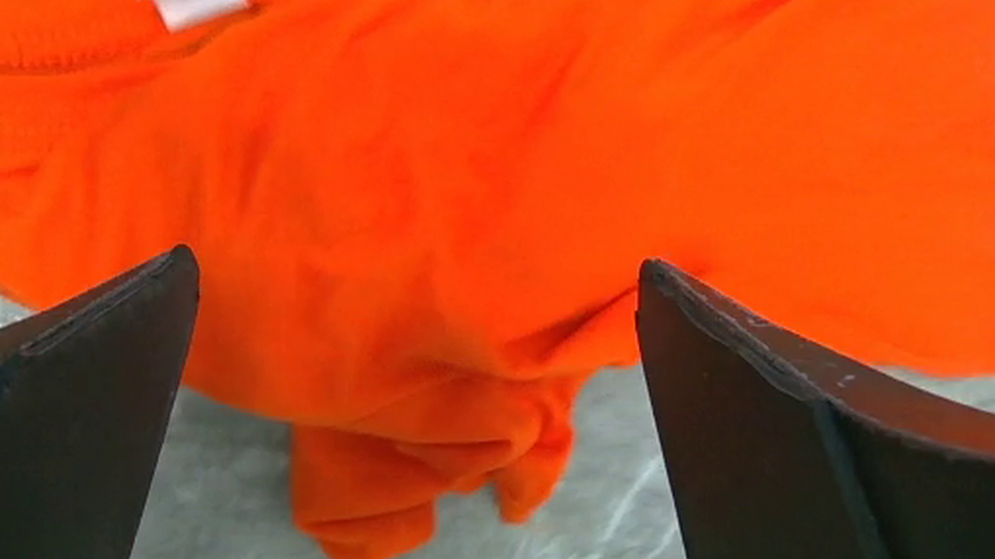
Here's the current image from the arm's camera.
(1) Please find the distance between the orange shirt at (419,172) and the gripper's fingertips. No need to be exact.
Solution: 0.11m.
